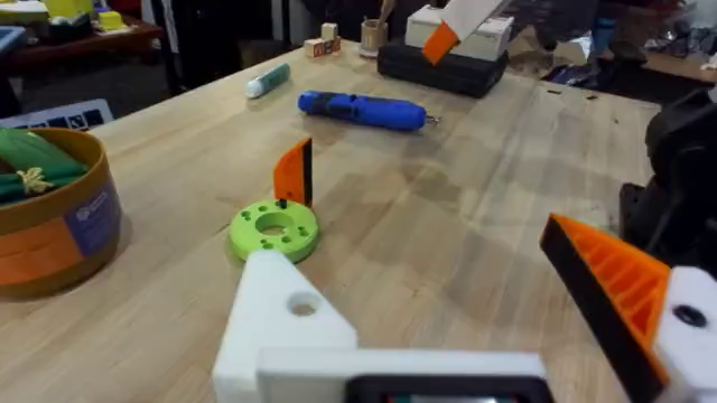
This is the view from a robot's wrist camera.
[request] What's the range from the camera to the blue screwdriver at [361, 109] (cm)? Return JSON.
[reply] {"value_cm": 63.1}
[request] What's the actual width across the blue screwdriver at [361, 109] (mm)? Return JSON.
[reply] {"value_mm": 46}
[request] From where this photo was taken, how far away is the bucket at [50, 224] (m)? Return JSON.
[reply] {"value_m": 0.316}
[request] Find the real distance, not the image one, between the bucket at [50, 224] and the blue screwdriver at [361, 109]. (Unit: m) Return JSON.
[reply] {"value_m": 0.432}
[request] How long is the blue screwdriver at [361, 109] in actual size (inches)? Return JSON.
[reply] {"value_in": 8.1}
